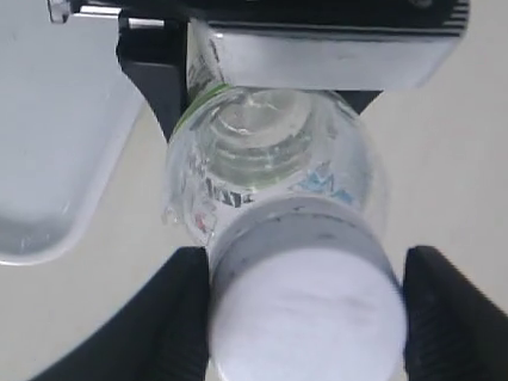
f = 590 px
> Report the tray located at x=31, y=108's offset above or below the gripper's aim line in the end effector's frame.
23 millimetres down.
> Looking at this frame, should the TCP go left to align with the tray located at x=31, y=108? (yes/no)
Yes.
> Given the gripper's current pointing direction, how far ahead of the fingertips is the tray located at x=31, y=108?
Roughly 188 millimetres.
